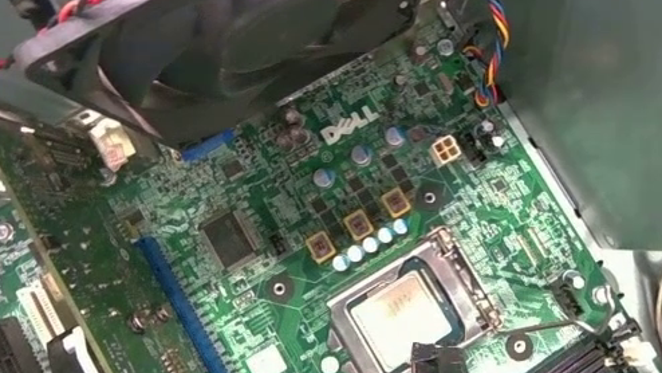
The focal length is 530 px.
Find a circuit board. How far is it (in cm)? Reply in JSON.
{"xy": [328, 192], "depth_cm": 23.3}
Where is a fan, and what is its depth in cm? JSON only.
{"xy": [278, 2], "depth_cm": 12.6}
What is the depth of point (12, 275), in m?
0.215
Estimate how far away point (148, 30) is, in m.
0.116
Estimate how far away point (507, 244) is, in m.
0.236
